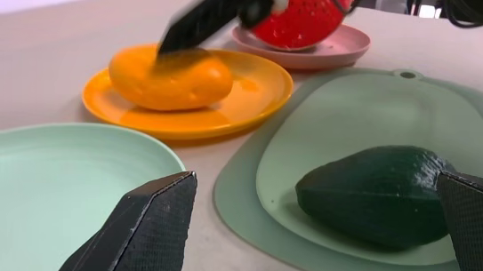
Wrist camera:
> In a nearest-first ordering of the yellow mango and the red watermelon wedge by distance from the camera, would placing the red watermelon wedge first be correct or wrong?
wrong
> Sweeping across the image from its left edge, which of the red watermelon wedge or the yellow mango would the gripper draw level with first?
the yellow mango
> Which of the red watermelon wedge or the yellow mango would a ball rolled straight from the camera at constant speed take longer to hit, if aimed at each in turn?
the red watermelon wedge
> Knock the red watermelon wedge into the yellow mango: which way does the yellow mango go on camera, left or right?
left
